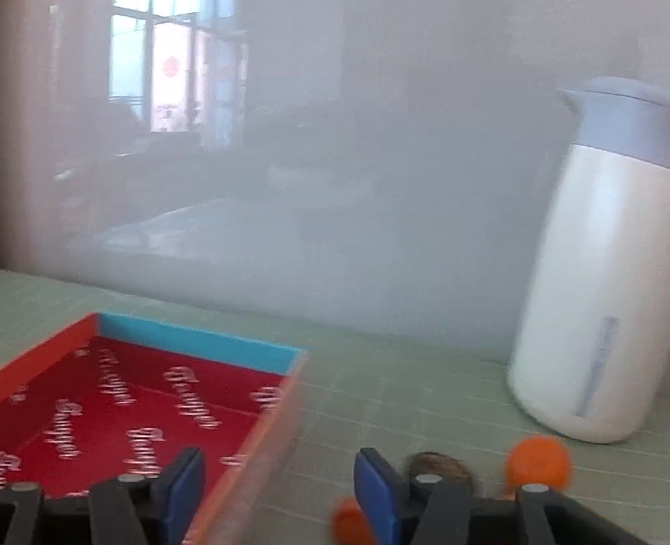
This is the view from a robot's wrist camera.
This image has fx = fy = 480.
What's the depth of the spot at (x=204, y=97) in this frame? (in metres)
0.487 metres
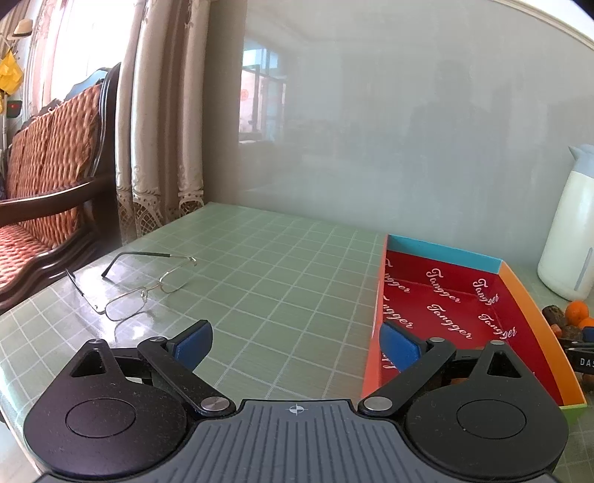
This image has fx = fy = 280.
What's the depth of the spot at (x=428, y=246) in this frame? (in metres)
0.311 metres
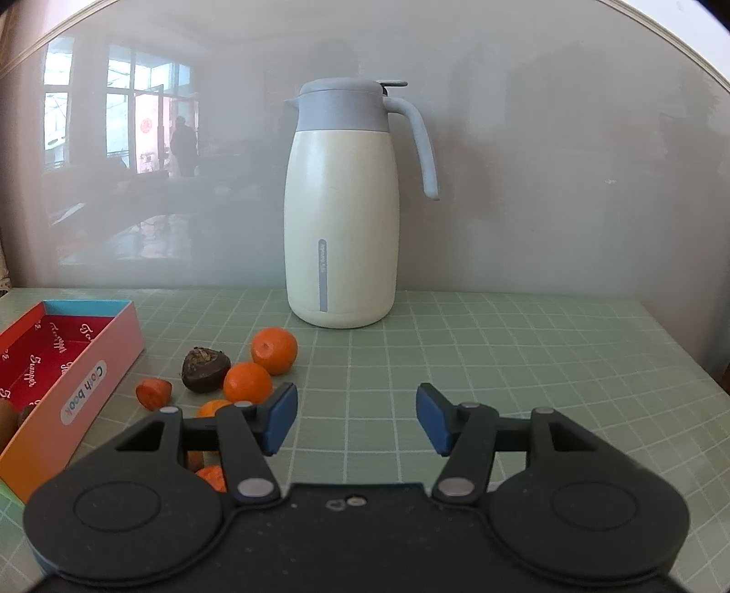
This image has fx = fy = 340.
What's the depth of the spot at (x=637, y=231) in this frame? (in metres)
0.425 metres
